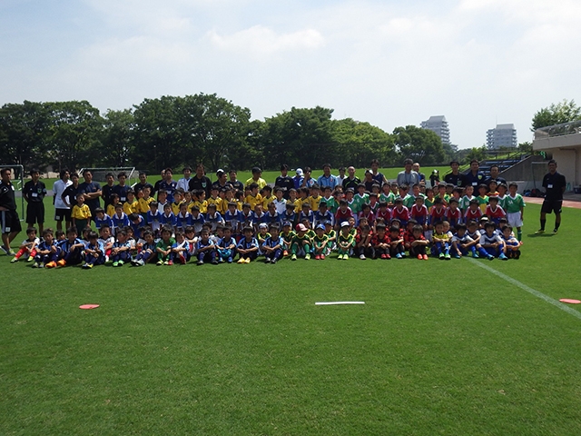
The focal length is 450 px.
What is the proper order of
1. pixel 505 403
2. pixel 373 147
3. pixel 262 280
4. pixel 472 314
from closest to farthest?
pixel 505 403, pixel 472 314, pixel 262 280, pixel 373 147

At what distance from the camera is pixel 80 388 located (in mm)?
3760

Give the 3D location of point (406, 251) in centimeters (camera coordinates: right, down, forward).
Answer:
(251, 72, 973)

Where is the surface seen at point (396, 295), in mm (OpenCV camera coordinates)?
(1482, 1088, 6277)

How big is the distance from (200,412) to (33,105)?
223 ft

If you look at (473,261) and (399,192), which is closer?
(473,261)

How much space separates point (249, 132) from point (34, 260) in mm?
46804

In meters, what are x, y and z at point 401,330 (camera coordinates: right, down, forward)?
(1.22, 1.23, 4.93)

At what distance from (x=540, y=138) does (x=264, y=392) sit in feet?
105

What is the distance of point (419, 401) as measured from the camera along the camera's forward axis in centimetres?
345

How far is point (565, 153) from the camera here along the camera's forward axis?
29.1 metres

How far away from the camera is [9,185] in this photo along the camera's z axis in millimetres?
10148

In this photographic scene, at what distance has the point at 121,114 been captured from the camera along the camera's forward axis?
2296 inches

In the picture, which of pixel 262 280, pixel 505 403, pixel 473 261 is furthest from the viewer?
pixel 473 261

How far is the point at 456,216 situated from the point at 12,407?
29.5 ft

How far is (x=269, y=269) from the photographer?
8.32 meters

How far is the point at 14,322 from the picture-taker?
545 centimetres

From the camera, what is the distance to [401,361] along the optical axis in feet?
13.6

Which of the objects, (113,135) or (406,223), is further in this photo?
(113,135)

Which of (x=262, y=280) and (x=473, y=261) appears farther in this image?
(x=473, y=261)

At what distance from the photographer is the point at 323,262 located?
28.9 feet

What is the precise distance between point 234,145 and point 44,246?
148ft

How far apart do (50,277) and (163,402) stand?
548 cm
